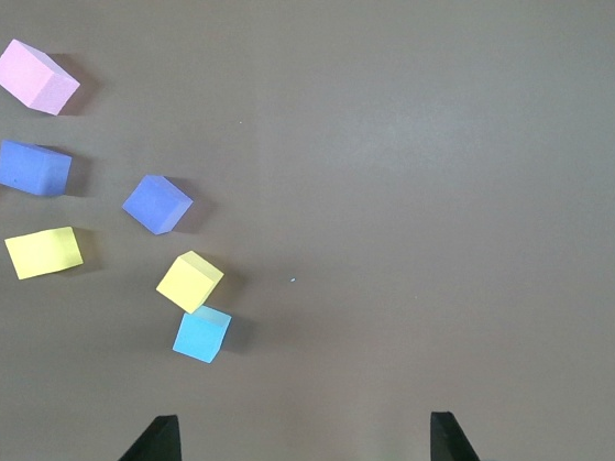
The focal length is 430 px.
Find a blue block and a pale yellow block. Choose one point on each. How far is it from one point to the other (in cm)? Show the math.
Blue block: pixel (156, 204), depth ≈ 59.1 cm
Pale yellow block: pixel (43, 252), depth ≈ 59.7 cm
Difference in the image plane ≈ 17.8 cm
Depth difference = 59.7 − 59.1 = 0.6 cm
Distance = √(difference in the image plane² + depth difference²) = √(17.8² + 0.6²) = 17.8 cm
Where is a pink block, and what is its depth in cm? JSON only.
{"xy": [24, 70], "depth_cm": 55.5}
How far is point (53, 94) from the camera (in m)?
0.59
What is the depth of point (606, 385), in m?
0.70
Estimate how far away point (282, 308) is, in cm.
67.6
